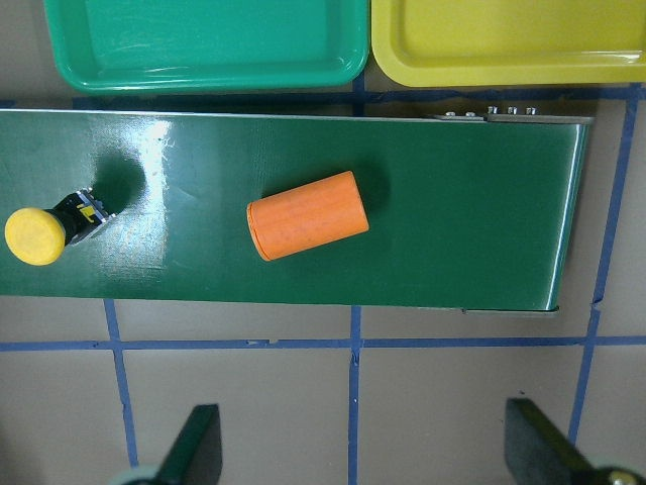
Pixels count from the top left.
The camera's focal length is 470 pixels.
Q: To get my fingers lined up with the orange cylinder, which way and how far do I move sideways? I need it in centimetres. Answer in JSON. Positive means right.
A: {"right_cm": -1.6}
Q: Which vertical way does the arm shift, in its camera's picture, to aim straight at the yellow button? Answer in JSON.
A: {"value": "up"}
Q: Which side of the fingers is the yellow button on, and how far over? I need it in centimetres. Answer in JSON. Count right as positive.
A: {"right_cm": -20.4}
